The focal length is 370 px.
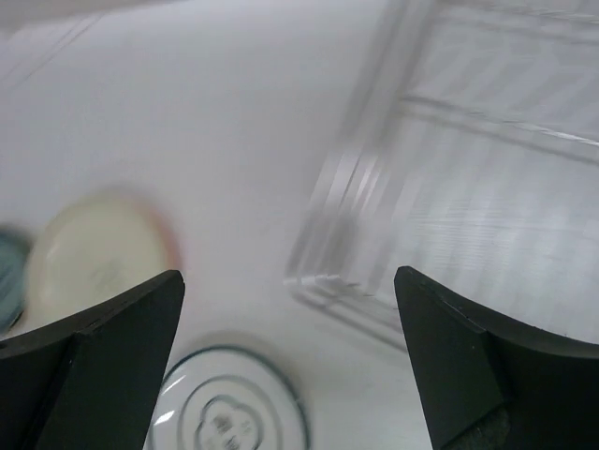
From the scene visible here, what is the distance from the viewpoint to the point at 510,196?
343 mm

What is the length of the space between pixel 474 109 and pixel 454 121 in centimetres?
2.2

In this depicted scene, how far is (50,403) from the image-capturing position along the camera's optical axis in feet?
0.235

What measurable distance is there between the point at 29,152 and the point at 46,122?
5.0 cm

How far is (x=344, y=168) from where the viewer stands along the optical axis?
15.46 inches

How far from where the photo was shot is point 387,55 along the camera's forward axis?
0.396 m

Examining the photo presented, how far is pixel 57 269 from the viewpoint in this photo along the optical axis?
18.07 inches

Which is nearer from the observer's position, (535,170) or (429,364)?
(429,364)

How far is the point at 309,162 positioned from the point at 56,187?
36.1cm

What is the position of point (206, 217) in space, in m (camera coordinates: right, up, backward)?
(-0.111, 0.011, -0.431)

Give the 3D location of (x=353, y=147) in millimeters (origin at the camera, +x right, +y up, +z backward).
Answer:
(55, 85, -393)

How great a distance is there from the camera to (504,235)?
0.340 m

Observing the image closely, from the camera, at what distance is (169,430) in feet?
1.291

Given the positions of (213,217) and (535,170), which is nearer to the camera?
(535,170)

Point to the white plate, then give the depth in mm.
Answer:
(229, 412), 380 mm

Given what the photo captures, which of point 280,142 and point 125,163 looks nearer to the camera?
point 280,142

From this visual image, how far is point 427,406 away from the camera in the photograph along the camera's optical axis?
11.4cm

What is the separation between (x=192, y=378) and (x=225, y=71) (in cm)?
35.7
